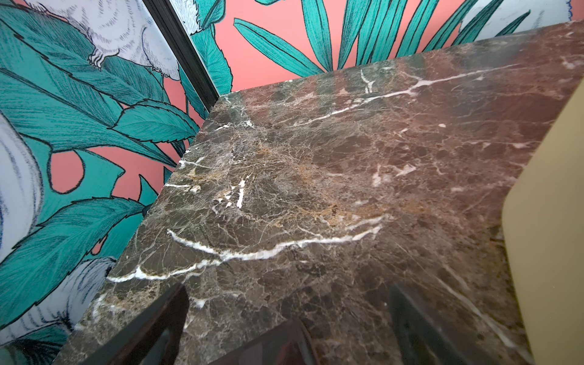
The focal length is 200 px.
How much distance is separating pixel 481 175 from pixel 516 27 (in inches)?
12.49

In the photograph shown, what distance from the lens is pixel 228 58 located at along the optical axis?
0.42 meters

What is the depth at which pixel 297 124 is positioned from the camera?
29.9cm

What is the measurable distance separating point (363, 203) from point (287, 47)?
1.069 ft

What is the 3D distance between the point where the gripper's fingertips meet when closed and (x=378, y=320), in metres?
0.08

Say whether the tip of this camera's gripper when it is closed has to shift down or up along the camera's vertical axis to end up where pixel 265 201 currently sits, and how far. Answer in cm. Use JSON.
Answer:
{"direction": "up", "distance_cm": 2.5}

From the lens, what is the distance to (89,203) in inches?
10.30

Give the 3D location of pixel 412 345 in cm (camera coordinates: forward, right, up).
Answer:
(8.0, 4.9, -6.2)

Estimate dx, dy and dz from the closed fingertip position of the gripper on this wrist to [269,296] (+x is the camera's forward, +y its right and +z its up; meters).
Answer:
(0.070, -0.013, -0.039)

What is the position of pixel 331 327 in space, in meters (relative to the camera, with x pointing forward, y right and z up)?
(0.141, 0.031, -0.097)

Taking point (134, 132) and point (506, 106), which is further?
point (134, 132)

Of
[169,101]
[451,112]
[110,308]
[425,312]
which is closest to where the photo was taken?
[425,312]

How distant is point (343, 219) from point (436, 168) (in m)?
0.10

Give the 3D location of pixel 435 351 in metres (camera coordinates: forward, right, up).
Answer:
(0.067, 0.049, -0.054)

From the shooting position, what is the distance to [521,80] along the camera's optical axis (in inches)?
9.03

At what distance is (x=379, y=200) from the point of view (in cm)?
18.9

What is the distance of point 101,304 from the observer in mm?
202

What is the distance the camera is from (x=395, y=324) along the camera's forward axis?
0.298ft

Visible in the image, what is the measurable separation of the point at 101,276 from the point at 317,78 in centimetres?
42.9

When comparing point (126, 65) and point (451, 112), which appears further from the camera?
point (126, 65)

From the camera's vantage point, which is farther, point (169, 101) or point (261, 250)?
point (169, 101)

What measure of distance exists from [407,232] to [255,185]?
16.0 cm

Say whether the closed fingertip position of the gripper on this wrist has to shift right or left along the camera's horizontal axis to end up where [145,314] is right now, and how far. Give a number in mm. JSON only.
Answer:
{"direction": "left", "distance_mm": 49}

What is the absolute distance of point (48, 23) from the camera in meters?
0.23

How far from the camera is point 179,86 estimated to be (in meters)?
0.41

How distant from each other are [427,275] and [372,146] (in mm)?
131

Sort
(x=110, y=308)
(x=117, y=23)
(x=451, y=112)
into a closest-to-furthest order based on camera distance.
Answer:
(x=110, y=308) < (x=451, y=112) < (x=117, y=23)
